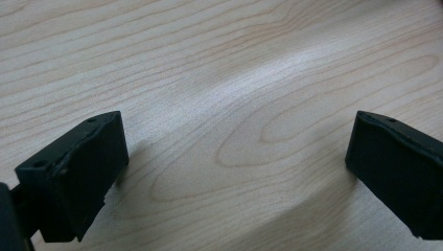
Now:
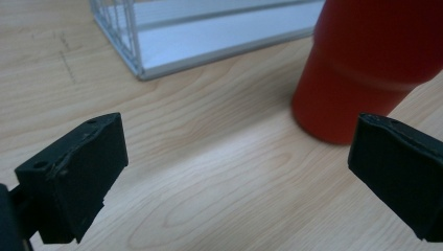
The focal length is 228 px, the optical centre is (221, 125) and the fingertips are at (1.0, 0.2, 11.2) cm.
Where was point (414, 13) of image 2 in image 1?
out of view
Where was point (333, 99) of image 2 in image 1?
out of view
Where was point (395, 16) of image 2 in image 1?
out of view
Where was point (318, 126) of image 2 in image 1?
out of view
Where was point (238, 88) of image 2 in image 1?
out of view
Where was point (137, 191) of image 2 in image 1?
[219, 95]
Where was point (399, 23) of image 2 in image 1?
out of view
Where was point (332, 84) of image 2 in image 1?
out of view
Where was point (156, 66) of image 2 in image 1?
out of view
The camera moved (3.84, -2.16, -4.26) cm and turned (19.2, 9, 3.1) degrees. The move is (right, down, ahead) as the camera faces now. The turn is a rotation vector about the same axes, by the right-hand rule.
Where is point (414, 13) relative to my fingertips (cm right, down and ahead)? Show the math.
In image 1: out of view, so can't triangulate
Depth by eye ≈ 11.6 cm
Right of the camera = (x − centre x) × depth ÷ focal length = (414 − 221) × 11.6 ÷ 228 = 9.8 cm
Down from the camera = (y − centre y) × depth ÷ focal length = (13 − 125) × 11.6 ÷ 228 = -5.7 cm
Offset = (right, down, depth) − fingertips = (9.8, -5.7, 11.6) − (1.0, 0.2, 11.2) = (8.8, -5.9, 0.4) cm
Would closing now pinch that exact spot? no
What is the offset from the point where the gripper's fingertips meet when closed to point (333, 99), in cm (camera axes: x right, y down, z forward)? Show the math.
In image 1: out of view, so can't triangulate
Depth by eye ≈ 17.2 cm
Right of the camera = (x − centre x) × depth ÷ focal length = (333 − 221) × 17.2 ÷ 228 = 8.4 cm
Down from the camera = (y − centre y) × depth ÷ focal length = (99 − 125) × 17.2 ÷ 228 = -2.0 cm
Offset = (right, down, depth) − fingertips = (8.4, -2.0, 17.2) − (1.0, 0.2, 11.2) = (7.4, -2.2, 6.0) cm
Would closing now pinch that exact spot? no
